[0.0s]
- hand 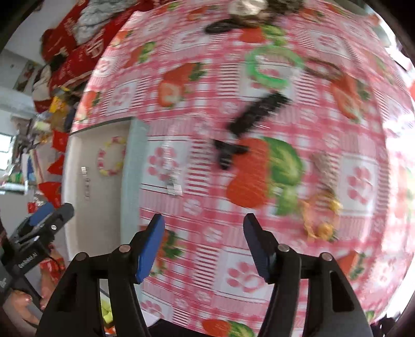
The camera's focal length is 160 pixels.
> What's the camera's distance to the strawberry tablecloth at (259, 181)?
0.163 m.
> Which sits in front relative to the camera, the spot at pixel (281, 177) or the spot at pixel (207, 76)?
The spot at pixel (281, 177).
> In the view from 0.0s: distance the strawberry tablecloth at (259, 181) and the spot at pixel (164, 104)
0.170 m.
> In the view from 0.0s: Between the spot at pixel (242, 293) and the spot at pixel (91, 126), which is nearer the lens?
The spot at pixel (242, 293).
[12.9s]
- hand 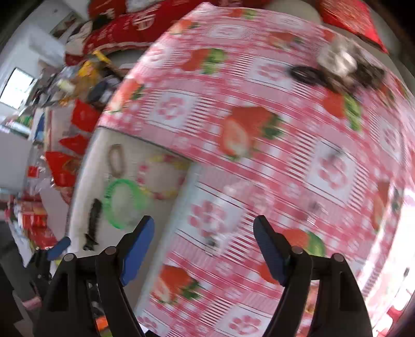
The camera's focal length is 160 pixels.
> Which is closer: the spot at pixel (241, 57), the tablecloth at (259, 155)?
The tablecloth at (259, 155).
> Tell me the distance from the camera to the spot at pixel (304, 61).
0.186 m.
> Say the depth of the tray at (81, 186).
0.240 m.
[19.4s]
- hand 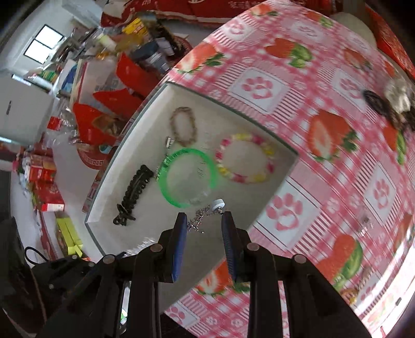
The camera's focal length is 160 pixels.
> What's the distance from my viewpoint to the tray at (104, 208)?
0.258 m.
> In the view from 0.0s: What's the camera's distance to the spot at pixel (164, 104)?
0.213 m.
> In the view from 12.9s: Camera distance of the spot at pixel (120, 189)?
0.230 m.
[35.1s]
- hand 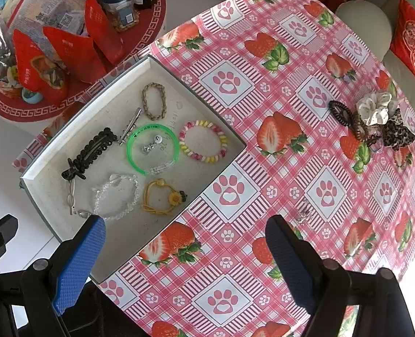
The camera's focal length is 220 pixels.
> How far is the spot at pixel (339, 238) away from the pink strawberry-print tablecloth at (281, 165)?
0.179 m.
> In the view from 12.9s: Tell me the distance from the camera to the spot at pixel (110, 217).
0.227 m.
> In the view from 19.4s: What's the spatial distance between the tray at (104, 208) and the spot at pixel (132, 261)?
0.243 m.
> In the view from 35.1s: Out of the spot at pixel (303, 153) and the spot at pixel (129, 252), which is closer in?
The spot at pixel (129, 252).
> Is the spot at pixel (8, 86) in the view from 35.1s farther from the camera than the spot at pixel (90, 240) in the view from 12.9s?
Yes.
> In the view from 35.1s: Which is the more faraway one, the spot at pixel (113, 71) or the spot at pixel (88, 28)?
The spot at pixel (88, 28).
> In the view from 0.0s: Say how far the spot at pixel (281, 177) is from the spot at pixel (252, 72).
0.144 m.
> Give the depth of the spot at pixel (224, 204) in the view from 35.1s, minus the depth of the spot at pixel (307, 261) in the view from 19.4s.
0.268 m.
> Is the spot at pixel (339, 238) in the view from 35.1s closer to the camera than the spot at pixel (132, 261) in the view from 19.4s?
No.
